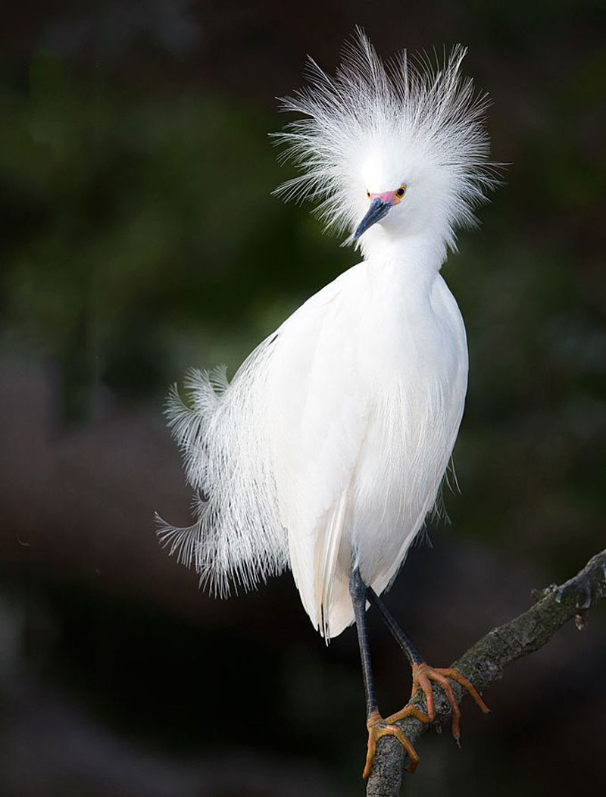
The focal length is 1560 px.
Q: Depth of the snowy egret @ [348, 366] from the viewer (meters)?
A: approximately 1.059 m
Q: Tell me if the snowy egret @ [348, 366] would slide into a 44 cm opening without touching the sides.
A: yes
